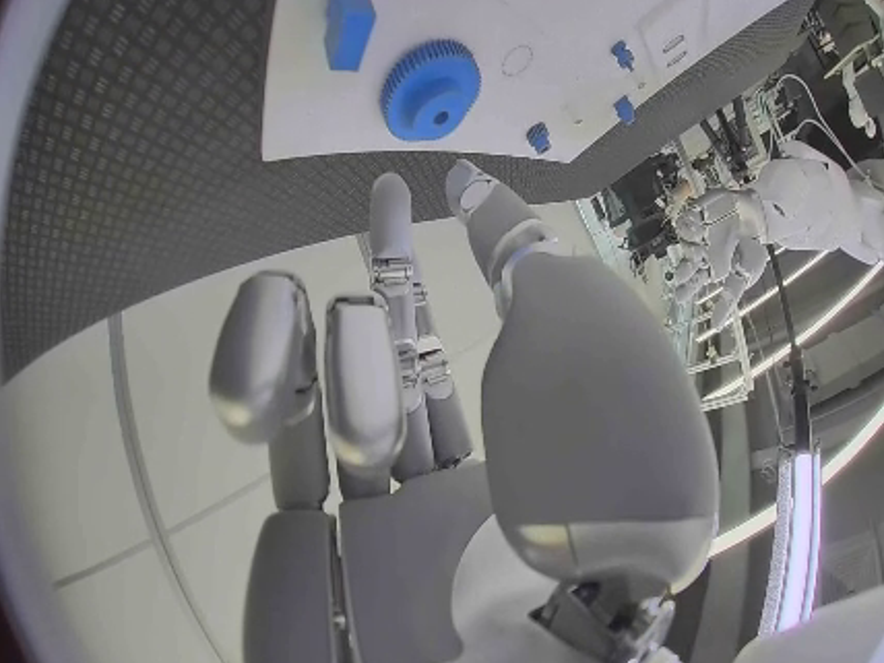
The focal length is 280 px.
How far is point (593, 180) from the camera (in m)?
0.595
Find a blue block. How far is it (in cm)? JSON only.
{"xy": [348, 11], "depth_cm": 6.8}
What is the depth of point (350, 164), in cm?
18.2
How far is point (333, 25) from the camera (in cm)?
7.5
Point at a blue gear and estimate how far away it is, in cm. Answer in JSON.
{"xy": [434, 85], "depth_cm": 13.1}
